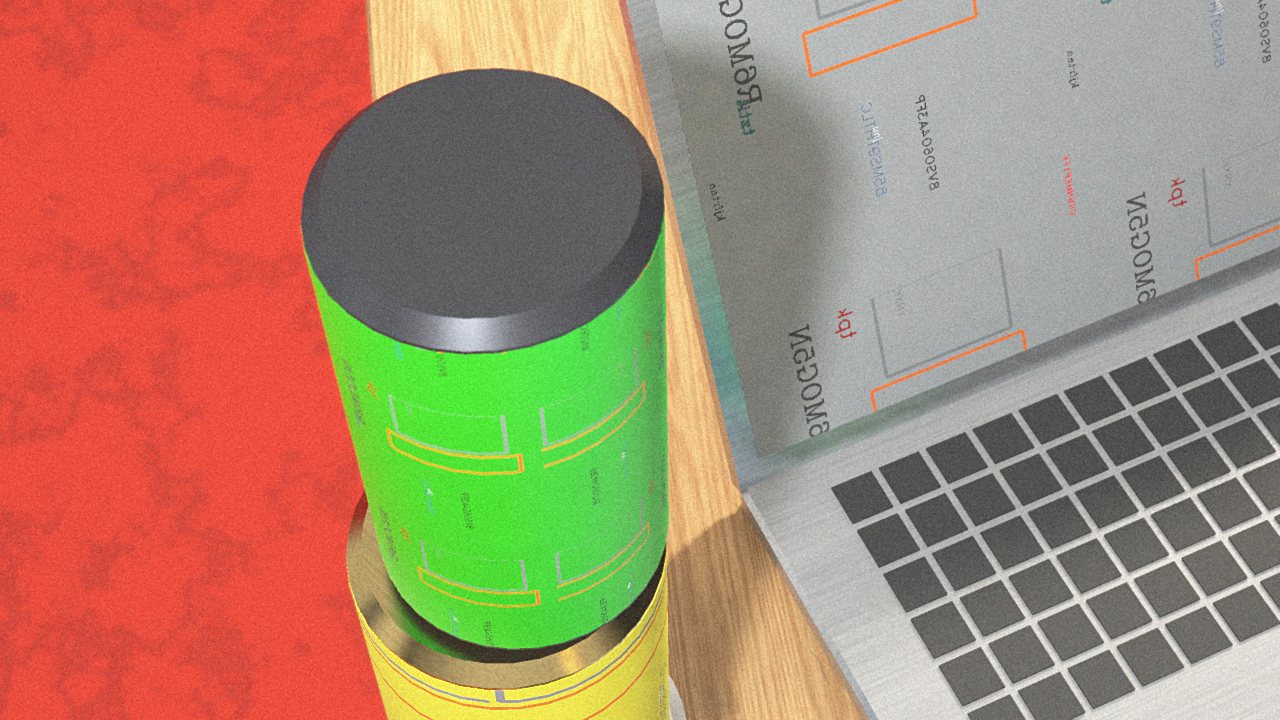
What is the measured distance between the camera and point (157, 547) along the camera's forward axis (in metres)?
1.532

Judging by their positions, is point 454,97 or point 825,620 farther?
point 825,620

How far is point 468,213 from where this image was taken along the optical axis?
0.358 metres

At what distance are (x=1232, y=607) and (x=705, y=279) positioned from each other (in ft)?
0.686

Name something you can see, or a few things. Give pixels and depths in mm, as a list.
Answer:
- can [500,347]: 346 mm

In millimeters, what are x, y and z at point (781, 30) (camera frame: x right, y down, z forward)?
(45, -105, 643)

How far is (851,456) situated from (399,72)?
0.873 feet

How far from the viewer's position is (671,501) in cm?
72.0

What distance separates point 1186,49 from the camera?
2.307 feet

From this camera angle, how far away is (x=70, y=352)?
1.637 meters

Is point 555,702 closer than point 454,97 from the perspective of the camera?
No

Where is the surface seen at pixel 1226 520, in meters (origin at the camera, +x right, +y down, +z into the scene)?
(0.203, 0.056, 0.695)

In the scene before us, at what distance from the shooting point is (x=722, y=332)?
0.679 meters

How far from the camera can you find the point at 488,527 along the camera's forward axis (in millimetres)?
395

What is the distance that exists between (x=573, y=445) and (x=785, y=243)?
308mm

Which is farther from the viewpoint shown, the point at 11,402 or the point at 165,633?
the point at 11,402

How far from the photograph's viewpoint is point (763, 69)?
0.646 m

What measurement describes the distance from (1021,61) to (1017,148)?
0.101ft
